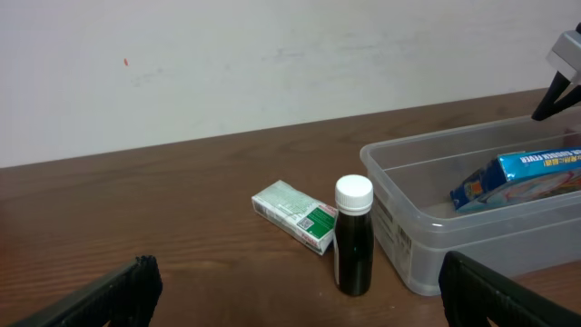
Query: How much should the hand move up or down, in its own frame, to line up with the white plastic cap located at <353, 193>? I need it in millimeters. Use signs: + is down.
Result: 47
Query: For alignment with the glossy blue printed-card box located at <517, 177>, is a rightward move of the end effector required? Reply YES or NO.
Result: YES.
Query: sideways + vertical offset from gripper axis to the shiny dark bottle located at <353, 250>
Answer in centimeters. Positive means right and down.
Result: (5.0, 9.9)
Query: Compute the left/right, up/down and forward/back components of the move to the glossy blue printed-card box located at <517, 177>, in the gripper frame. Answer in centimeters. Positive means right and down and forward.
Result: (20.2, 5.4, 15.9)
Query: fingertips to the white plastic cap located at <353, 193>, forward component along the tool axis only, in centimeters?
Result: 12.2
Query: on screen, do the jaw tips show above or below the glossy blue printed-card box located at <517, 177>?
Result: Below.
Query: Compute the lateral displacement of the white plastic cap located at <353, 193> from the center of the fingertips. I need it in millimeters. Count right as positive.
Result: 46
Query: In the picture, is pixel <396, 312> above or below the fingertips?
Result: Below.
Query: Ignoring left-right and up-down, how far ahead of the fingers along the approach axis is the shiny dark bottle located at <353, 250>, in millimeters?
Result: 117
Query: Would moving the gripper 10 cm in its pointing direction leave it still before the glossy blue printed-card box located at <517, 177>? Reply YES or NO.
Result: YES.
